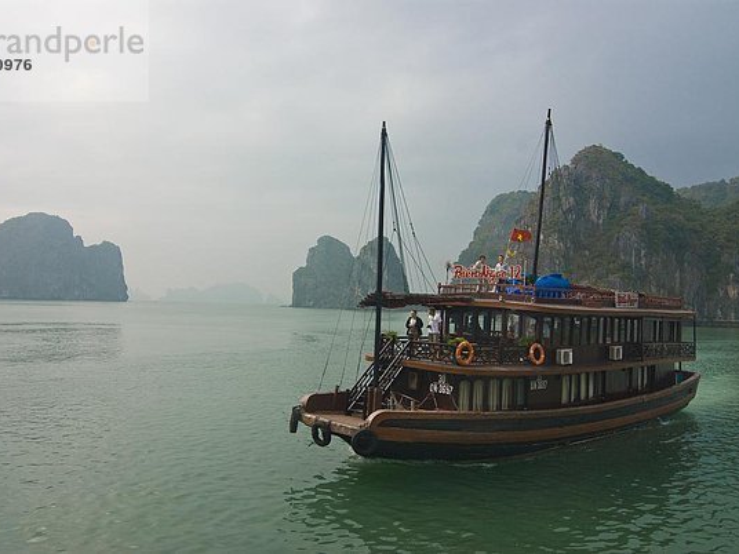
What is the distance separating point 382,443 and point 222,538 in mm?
4998

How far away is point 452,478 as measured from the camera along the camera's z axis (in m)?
17.0

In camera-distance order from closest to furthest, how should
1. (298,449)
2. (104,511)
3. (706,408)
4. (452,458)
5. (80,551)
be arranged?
(80,551), (104,511), (452,458), (298,449), (706,408)

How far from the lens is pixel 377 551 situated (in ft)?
41.1

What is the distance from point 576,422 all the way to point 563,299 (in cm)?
431

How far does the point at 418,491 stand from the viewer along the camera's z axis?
16.0 metres

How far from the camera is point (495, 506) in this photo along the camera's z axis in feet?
49.7

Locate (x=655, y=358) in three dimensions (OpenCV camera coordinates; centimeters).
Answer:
(1215, 349, 2531)

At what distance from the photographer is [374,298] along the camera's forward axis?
18.4 meters

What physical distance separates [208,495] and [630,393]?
17739 mm

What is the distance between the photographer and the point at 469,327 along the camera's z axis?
20.3 metres

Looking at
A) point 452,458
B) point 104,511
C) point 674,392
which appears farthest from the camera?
point 674,392

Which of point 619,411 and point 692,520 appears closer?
point 692,520

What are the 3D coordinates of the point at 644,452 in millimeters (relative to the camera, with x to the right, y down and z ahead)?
(9946, 6368, 21545)

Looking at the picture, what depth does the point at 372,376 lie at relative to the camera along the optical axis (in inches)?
751

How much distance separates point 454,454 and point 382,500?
307 cm

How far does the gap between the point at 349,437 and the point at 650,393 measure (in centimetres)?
1545

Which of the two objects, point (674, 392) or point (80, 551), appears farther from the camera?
point (674, 392)

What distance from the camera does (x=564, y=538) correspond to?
13.4m

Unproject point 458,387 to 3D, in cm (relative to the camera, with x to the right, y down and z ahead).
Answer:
(275, 344, 1828)

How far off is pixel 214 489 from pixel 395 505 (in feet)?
16.8

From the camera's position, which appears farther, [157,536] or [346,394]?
[346,394]

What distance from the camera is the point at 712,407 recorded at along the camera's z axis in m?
32.1
